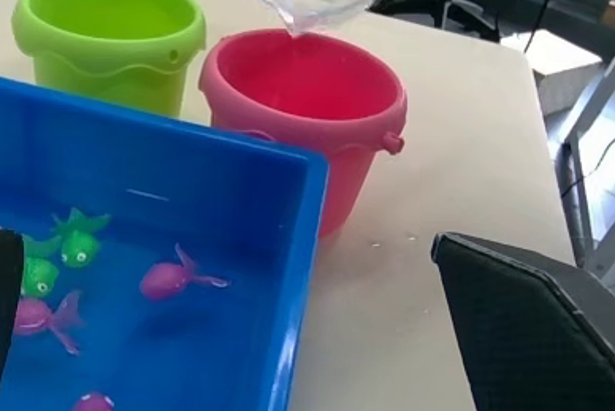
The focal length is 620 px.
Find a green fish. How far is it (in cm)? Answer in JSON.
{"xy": [75, 235], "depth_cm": 32.3}
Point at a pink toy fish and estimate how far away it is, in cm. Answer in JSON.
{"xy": [165, 280], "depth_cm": 30.8}
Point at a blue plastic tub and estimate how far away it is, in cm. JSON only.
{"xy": [194, 367], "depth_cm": 27.5}
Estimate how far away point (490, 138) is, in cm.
51.2
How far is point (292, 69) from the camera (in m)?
0.397
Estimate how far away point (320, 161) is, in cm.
30.6
